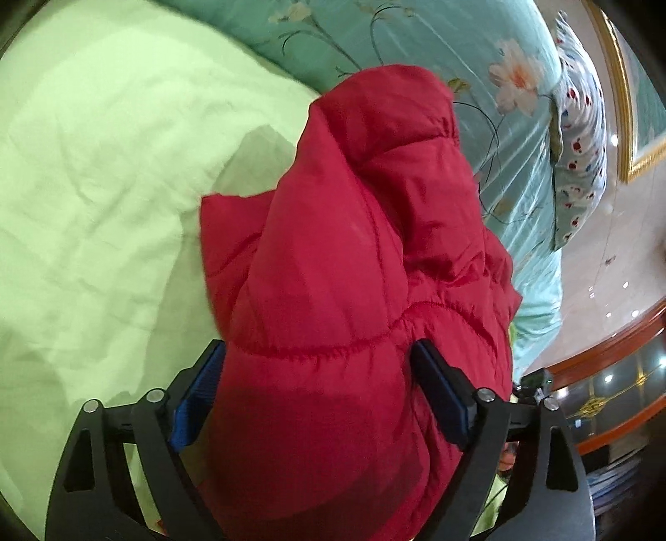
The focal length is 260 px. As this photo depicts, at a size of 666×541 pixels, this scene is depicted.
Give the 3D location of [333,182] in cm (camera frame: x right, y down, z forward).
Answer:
(0.5, -3.7, 10.0)

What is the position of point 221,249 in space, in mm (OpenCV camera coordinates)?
(-48, -12, 117)

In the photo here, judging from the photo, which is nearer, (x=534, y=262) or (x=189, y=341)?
(x=189, y=341)

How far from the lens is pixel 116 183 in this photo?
0.091 metres

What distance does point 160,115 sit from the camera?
10.9 cm

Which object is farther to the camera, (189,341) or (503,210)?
(503,210)

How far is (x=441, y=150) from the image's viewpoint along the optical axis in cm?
11.9

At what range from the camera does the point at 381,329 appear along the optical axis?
94 millimetres

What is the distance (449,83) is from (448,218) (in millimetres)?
214

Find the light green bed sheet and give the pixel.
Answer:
[104,167]

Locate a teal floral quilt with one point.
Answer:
[479,63]

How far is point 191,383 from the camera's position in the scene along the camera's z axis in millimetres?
72

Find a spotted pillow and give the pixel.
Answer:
[583,125]

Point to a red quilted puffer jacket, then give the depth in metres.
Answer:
(354, 250), 0.093 metres

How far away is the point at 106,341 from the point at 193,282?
0.176 feet

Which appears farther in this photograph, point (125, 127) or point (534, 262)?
point (534, 262)

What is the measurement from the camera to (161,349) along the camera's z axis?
0.320 feet

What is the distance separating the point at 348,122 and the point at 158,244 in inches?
4.51

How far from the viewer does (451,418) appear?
6.8 cm

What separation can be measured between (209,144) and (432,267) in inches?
5.82

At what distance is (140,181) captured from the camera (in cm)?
10.2
